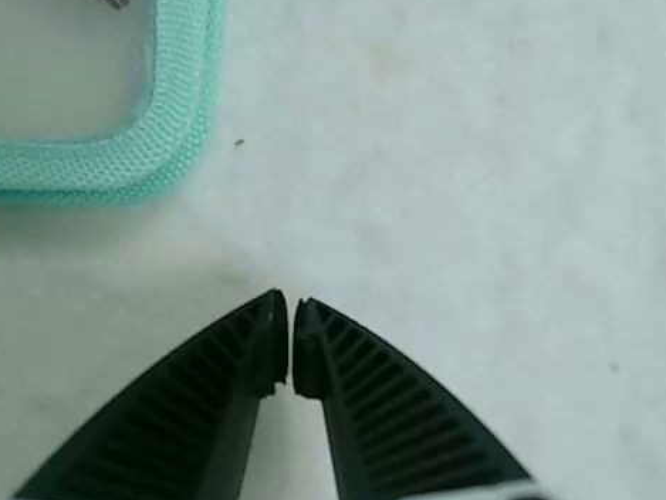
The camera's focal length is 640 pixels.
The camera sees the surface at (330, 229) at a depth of 0.152 m.
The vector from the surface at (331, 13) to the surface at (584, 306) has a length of 0.093 m.
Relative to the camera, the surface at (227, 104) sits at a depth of 0.157 m.
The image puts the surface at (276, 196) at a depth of 0.154 m.
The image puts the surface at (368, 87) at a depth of 0.157 m.
